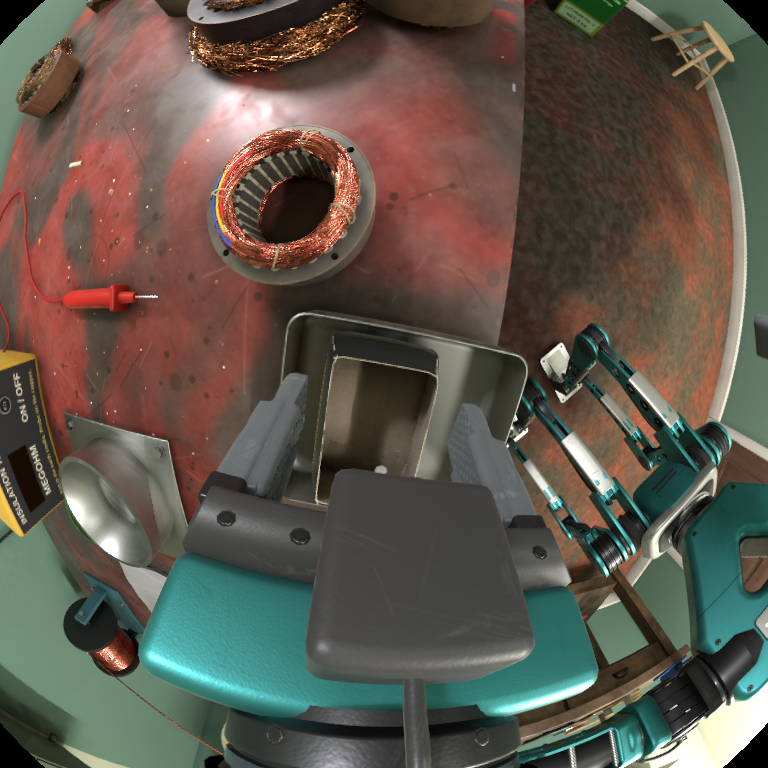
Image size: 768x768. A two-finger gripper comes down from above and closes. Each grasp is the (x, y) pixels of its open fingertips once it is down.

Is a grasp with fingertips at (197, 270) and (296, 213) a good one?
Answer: Yes

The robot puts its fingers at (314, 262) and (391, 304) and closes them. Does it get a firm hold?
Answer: No

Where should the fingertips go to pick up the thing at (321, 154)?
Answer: [[240, 299], [300, 223]]

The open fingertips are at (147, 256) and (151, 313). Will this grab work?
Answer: No

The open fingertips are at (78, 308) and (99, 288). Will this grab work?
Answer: No

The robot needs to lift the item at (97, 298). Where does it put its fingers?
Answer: [[108, 319], [110, 275]]

